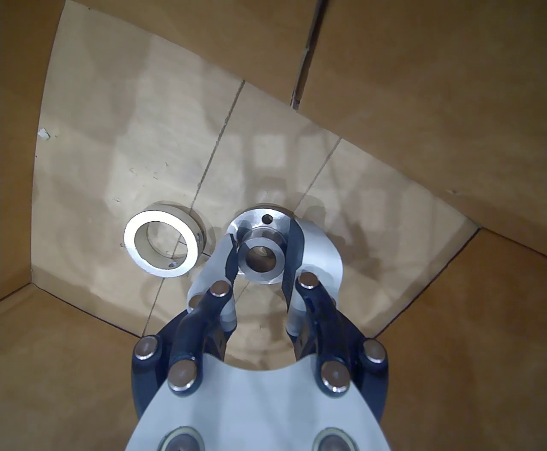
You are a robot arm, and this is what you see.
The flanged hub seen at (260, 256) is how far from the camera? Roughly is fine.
Approximately 14 centimetres.
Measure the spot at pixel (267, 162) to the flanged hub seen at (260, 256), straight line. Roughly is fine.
Close to 6 centimetres.
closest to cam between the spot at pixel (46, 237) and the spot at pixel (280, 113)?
The spot at pixel (280, 113).
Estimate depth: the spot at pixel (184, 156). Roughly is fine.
Roughly 13 centimetres.
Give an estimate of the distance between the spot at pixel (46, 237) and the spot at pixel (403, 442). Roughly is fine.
Around 28 centimetres, point to point.
